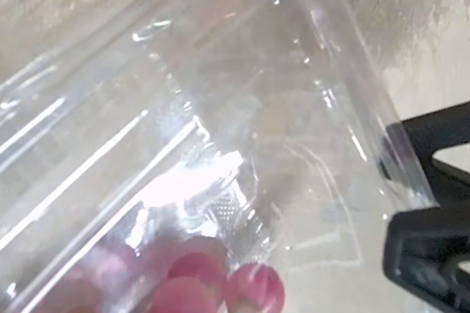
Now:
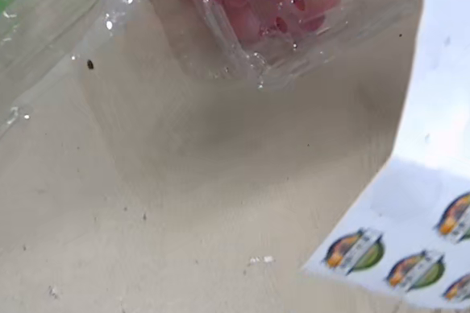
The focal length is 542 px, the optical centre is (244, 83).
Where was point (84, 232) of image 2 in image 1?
out of view
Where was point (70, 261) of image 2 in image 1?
out of view
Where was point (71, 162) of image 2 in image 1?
out of view
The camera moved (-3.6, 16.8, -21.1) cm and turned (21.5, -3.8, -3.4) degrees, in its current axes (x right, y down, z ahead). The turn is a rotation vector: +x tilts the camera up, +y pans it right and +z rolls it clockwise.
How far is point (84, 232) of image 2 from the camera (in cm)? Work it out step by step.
In image 1: out of view, so can't triangulate
Depth ≈ 23.4 cm
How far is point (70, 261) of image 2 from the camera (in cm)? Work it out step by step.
In image 1: out of view, so can't triangulate
Depth ≈ 22.8 cm
